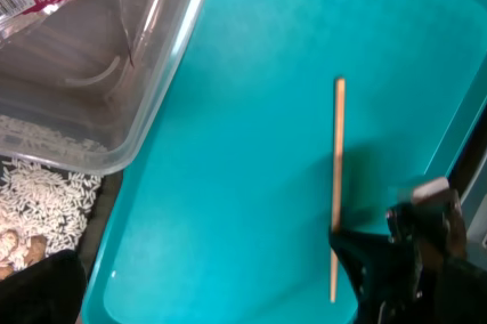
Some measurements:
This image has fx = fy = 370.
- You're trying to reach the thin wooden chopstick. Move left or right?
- Right.
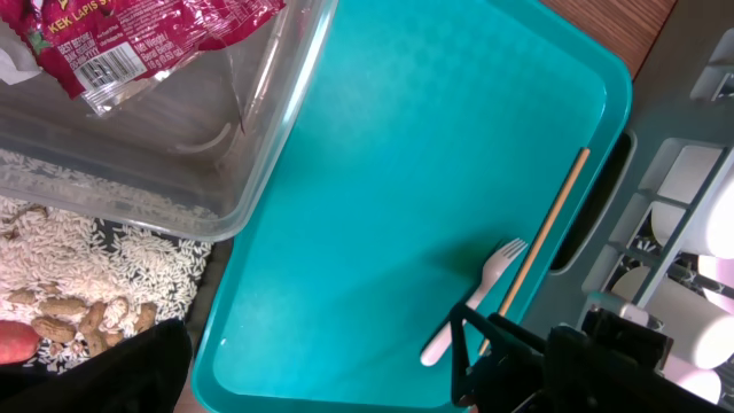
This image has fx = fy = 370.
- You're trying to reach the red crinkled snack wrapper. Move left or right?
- Left.
